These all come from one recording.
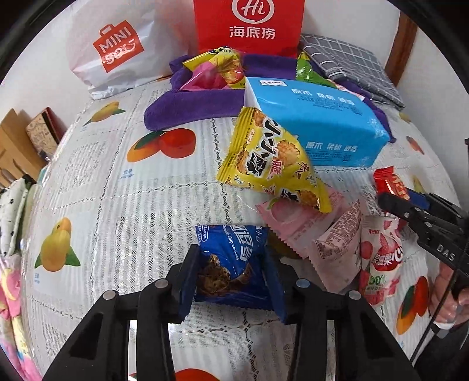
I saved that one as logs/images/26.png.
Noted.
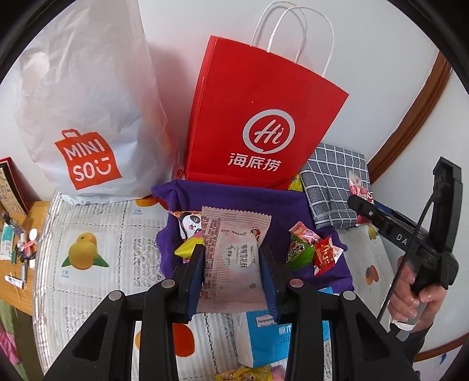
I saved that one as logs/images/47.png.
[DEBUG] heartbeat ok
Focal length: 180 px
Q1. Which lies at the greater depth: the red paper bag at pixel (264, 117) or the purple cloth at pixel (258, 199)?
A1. The purple cloth.

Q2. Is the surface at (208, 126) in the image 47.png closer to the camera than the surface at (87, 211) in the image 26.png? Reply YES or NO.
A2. NO.

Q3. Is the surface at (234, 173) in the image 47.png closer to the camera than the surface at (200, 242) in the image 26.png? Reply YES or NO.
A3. NO.

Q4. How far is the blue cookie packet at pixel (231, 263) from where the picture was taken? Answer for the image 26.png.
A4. Roughly 105 mm.

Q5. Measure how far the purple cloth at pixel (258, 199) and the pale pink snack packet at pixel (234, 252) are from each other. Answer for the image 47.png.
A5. Roughly 257 mm.

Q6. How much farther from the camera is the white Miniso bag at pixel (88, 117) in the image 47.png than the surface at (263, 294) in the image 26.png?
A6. 31 mm.

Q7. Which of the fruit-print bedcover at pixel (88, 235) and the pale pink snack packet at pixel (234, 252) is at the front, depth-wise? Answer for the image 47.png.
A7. The pale pink snack packet.

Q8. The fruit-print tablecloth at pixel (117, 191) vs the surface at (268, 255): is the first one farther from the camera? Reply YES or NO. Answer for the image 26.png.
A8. YES.

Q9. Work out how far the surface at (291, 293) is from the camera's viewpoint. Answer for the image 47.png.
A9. Roughly 70 mm.

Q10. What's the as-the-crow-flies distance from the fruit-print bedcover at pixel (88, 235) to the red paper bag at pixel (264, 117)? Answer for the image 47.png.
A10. Roughly 330 mm.

